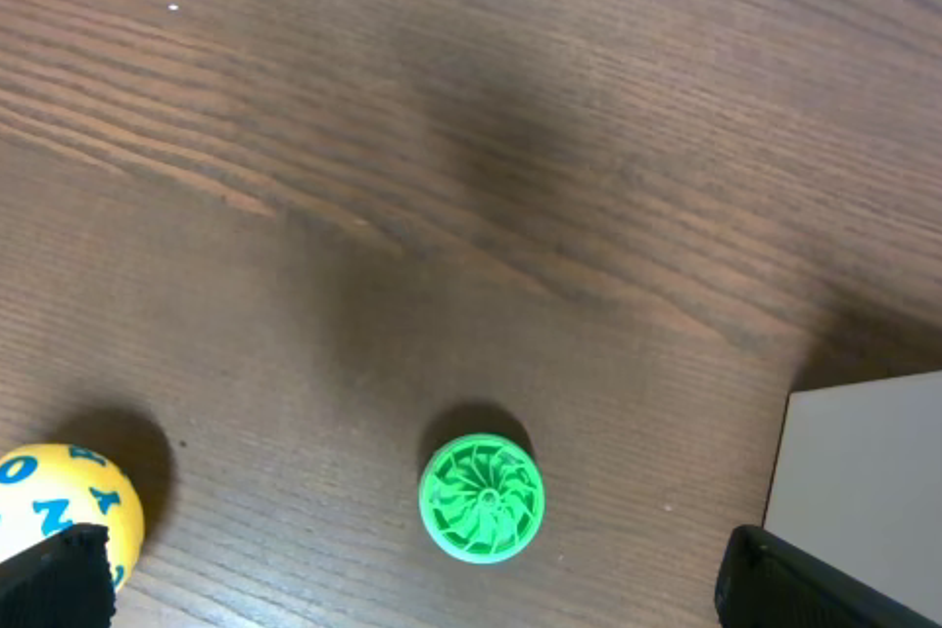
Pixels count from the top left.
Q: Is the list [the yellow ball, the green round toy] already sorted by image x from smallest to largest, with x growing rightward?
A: yes
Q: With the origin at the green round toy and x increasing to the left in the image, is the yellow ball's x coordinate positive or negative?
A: positive
